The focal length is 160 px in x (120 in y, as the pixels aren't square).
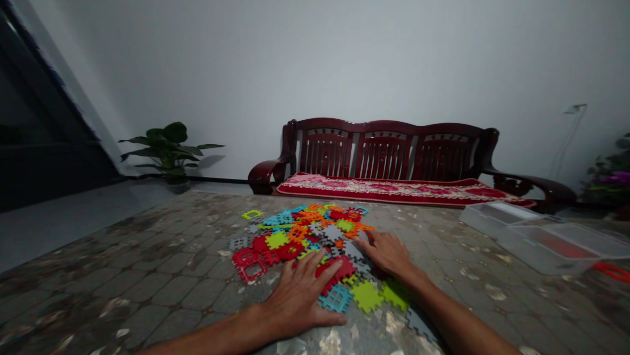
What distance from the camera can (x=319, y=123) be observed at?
4.421ft

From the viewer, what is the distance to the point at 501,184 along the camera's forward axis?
1076 mm

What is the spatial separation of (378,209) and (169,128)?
1.916 metres

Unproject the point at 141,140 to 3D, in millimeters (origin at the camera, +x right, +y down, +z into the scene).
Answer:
(-1557, -447, 1567)

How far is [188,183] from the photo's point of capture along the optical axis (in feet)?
6.070

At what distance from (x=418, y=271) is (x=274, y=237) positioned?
13.33 inches

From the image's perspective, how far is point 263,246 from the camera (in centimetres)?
41.1

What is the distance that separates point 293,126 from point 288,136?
12.3cm

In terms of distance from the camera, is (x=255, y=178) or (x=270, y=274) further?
(x=255, y=178)

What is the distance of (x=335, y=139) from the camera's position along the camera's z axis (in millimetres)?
1377

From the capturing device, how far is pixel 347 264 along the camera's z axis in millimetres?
336

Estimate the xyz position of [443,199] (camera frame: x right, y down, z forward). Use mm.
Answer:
(794, 183, 909)

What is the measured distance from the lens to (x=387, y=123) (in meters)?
1.272

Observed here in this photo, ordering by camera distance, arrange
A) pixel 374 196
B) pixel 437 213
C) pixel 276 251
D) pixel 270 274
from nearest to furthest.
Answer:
1. pixel 270 274
2. pixel 276 251
3. pixel 437 213
4. pixel 374 196

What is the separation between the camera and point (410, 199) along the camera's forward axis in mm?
912

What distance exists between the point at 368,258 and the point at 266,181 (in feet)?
2.452

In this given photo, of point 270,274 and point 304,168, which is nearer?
point 270,274

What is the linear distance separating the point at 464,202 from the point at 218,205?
1293mm

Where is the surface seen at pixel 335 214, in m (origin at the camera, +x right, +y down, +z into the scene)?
(0.071, 0.164, 0.527)

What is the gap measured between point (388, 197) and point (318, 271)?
75.1 cm

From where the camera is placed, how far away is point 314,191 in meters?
0.990

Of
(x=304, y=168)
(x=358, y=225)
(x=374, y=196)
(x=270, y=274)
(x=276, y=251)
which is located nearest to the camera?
(x=270, y=274)

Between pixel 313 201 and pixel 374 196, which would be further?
pixel 374 196
